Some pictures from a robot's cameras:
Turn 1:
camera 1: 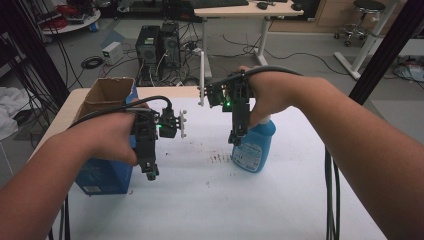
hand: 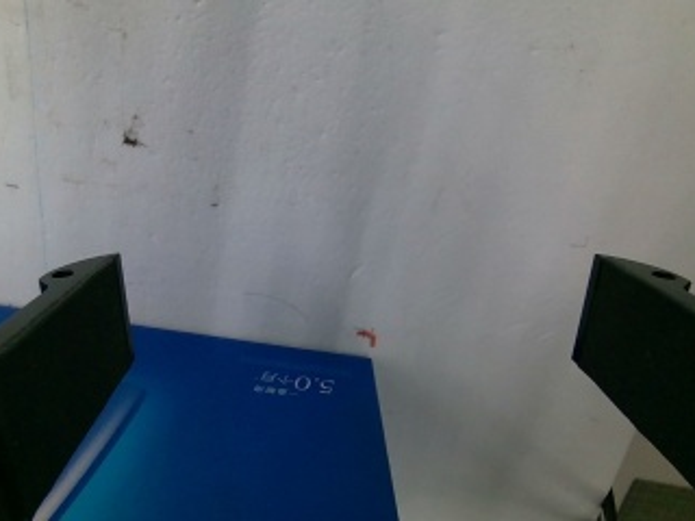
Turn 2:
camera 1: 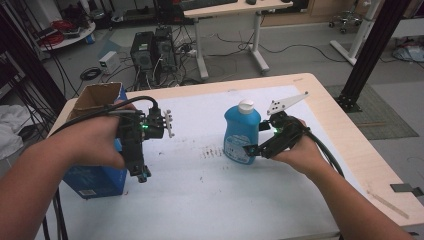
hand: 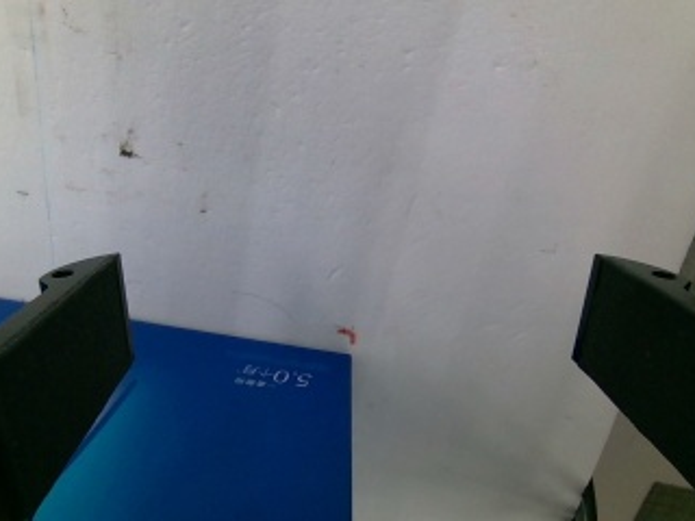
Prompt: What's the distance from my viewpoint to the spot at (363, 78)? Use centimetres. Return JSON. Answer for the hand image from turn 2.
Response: {"answer_cm": 19.6}

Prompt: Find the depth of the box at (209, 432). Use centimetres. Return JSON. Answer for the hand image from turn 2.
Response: {"answer_cm": 17.2}

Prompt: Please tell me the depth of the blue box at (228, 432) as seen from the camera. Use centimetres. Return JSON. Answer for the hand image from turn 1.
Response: {"answer_cm": 16.1}

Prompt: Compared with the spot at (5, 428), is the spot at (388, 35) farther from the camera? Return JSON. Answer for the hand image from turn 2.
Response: {"answer": true}

